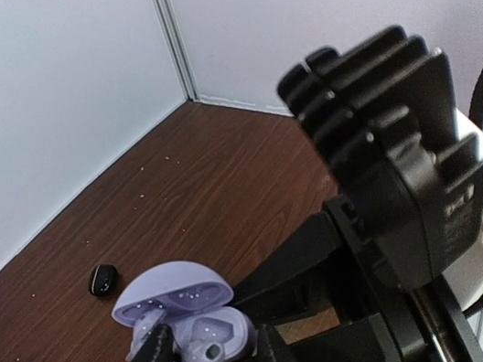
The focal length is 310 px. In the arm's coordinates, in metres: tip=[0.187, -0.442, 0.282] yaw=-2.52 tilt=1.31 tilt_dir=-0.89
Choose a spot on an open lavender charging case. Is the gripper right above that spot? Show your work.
Open lavender charging case: pixel (177, 291)
Going straight down, the gripper lands at: (216, 340)
Error right in the picture ~ -0.011 m
Error up in the picture ~ 0.015 m
Picture right, in the arm's axes = (cos(yaw), sin(yaw)) = (cos(-2.52), sin(-2.52)) = (-0.813, -0.582)
Picture up, in the arm's axes = (-sin(yaw), cos(yaw)) = (0.582, -0.813)
Move = error right * picture right + error up * picture up = -0.011 * (-0.813, -0.582) + 0.015 * (0.582, -0.813) = (0.018, -0.006) m
New position = tip + move = (0.187, -0.442) + (0.018, -0.006) = (0.205, -0.448) m
Distance to move = sqrt(0.018**2 + (-0.006)**2) = 0.019 m
Lined up (within 0.02 m)? 0.019 < 0.02, so yes
